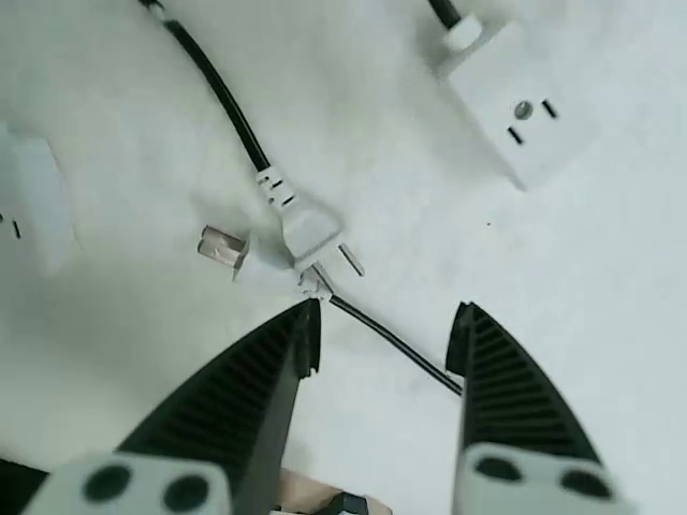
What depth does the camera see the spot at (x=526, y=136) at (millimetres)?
About 144 millimetres
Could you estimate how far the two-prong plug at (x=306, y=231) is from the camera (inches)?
About 6.8 inches
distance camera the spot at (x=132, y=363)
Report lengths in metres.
About 0.207 metres
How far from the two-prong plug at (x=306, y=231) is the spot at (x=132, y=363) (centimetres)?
About 10.1 centimetres
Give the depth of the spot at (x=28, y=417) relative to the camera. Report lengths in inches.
About 8.7 inches
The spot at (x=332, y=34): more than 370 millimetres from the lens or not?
No
